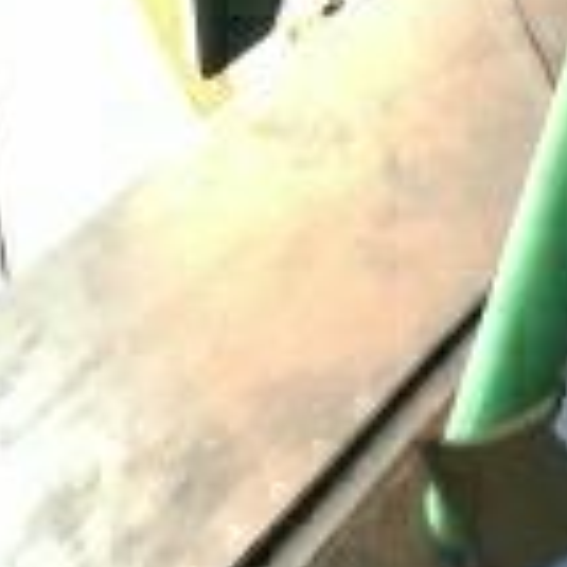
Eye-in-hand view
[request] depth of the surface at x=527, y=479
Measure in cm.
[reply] 15.8 centimeters
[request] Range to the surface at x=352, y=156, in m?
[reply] 0.510 meters
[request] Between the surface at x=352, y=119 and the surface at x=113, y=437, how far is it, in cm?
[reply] 21.9 centimeters
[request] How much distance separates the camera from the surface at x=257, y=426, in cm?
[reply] 40.8 centimeters
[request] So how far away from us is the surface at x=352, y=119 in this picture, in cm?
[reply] 52.9 centimeters
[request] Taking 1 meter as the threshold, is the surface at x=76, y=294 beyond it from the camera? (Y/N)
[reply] N
